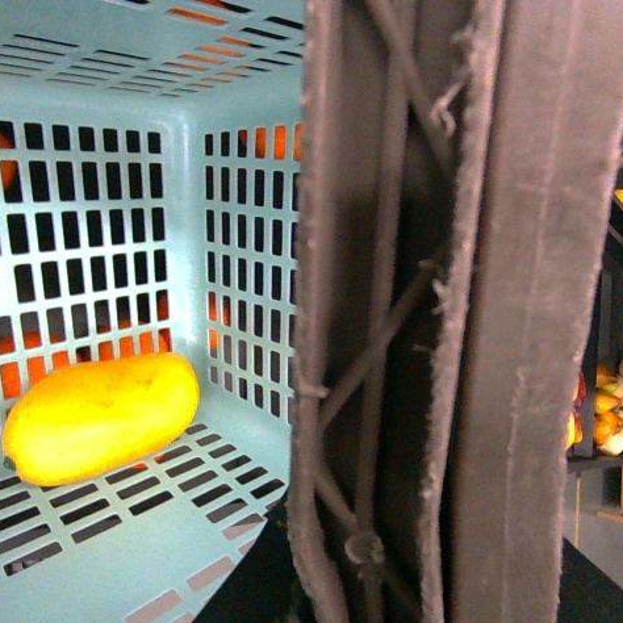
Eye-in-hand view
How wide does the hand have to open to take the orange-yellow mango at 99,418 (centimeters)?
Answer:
I'd estimate 5.8 centimeters.
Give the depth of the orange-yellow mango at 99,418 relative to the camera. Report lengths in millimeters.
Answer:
That's 257 millimeters.
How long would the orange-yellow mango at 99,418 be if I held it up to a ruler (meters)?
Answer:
It's 0.101 meters long.
